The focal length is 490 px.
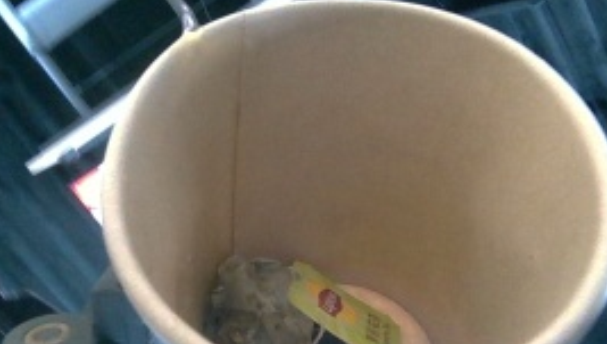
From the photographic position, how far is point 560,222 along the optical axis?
0.076m

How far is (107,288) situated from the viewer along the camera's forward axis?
71mm

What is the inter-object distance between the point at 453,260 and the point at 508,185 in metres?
0.034

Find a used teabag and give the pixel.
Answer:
(264, 310)

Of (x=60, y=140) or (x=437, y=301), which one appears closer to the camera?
(x=437, y=301)

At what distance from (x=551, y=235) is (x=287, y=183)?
2.69 inches

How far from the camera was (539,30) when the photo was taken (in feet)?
6.378

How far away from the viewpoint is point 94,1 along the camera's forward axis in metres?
1.807

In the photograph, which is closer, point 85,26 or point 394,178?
point 394,178

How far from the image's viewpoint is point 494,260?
0.095 meters

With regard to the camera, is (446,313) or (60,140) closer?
(446,313)

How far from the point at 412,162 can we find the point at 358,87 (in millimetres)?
24

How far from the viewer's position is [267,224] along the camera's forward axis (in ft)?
0.461

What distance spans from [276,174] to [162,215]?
46 mm

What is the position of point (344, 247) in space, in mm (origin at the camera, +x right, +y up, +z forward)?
(13, -24, 156)

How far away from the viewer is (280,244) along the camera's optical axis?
0.149m

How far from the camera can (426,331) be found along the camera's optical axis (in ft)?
0.478

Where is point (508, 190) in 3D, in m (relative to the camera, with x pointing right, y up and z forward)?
(0.037, -0.003, 0.090)

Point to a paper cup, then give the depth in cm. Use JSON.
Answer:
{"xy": [364, 210], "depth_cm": 14.1}
